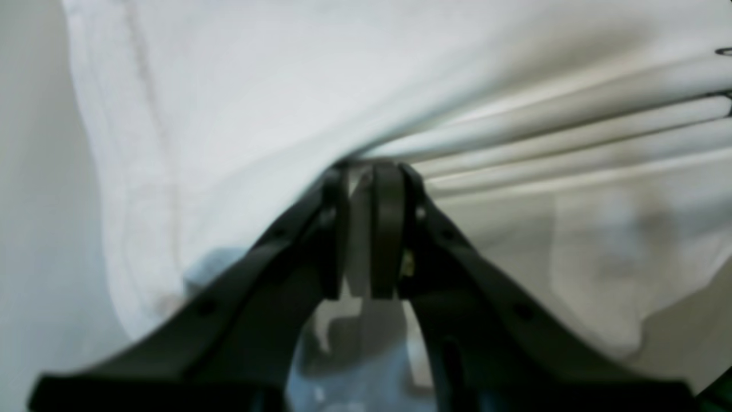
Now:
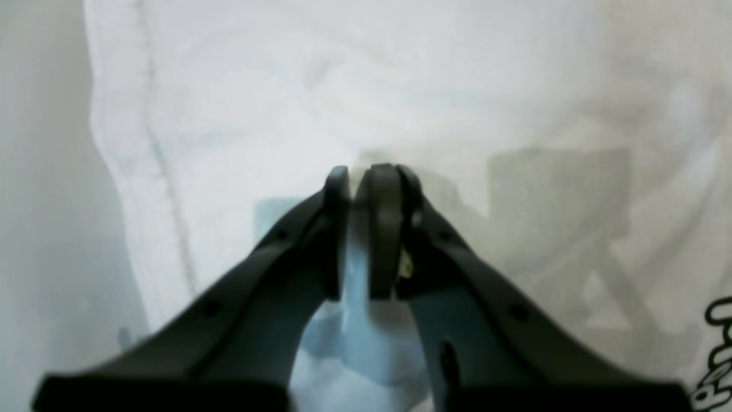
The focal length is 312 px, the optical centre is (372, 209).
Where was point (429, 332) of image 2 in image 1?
on the gripper
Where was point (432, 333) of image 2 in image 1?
on the gripper
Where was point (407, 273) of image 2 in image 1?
on the gripper
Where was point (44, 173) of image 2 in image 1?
out of view
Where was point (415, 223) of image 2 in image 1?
on the gripper
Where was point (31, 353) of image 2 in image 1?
out of view
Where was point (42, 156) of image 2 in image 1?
out of view
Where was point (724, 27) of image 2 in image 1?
out of view
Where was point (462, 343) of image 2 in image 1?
on the gripper
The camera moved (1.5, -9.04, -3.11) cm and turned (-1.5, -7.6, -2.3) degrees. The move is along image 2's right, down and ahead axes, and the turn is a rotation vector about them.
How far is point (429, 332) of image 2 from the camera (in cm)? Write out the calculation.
Match in image 1: it moves with the camera, so can't triangulate
Depth: about 9.1 cm
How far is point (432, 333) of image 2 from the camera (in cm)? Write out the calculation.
Match in image 1: it moves with the camera, so can't triangulate
Depth: about 9.0 cm
